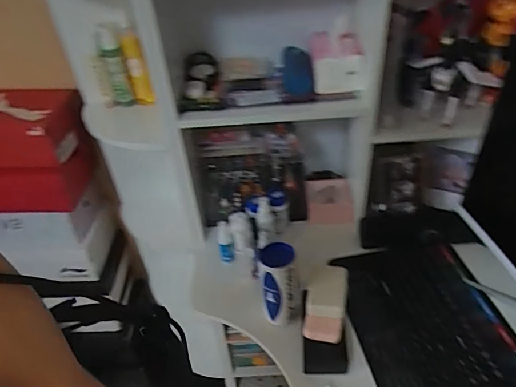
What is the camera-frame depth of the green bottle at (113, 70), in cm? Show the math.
Edges: (101, 24), (127, 106)
Real size across the view ≈ 19.6 cm
Apparent size = √((127 - 101)² + (106 - 24)²) = 86 px
Focal length ≈ 440 px
Distance = focal length × real size / apparent size = 440 × 19.6 / 86 = 100.3 cm
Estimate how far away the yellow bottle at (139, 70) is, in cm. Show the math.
Edges: (124, 26), (147, 105)
Real size across the view ≈ 18.3 cm
Apparent size = √((147 - 124)² + (105 - 26)²) = 82 px
Distance = focal length × real size / apparent size = 440 × 18.3 / 82 = 98.2 cm
